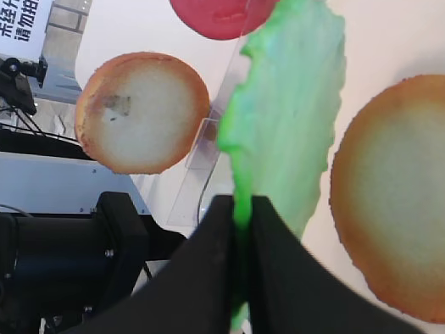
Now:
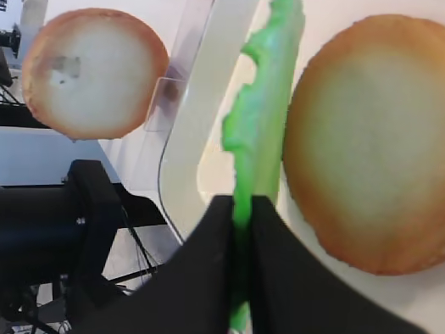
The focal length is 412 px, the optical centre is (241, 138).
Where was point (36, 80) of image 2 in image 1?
[90, 117]
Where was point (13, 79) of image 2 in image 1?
[36, 107]
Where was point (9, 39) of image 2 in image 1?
[36, 69]
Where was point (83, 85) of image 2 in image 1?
[131, 123]
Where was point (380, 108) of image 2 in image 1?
[432, 161]
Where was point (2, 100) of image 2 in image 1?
[22, 127]
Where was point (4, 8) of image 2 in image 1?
[27, 38]
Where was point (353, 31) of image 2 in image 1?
[404, 87]
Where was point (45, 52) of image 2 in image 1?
[100, 92]
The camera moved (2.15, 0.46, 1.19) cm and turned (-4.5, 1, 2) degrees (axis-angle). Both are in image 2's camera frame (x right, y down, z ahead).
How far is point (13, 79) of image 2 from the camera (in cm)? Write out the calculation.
Match in image 1: (36, 107)
Lens distortion: small
With the camera's turn undone = (36, 107) rotated by (4.5, -1, -2) degrees = (24, 81)
Parallax in x = 24 - 13 = 11 px
Pixels from centre = 24 - 241 = -217 px
Depth = (focal length · move right - pixels from centre · move ahead) / parallax = (412 · 2.15 - (-217) · 1.19) / 11 = (885.8 - (-258.23)) / 11 = 1144.03 / 11 = 104.0 cm
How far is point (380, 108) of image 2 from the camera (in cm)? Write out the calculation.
Match in image 1: (432, 161)
Lens distortion: small
With the camera's turn undone = (432, 161) rotated by (4.5, -1, -2) degrees = (423, 122)
Parallax in x = 423 - 380 = 43 px
Pixels from centre = 423 - 241 = 182 px
Depth = (focal length · move right - pixels from centre · move ahead) / parallax = (412 · 2.15 - 182 · 1.19) / 43 = (885.8 - 216.58) / 43 = 669.22 / 43 = 15.6 cm
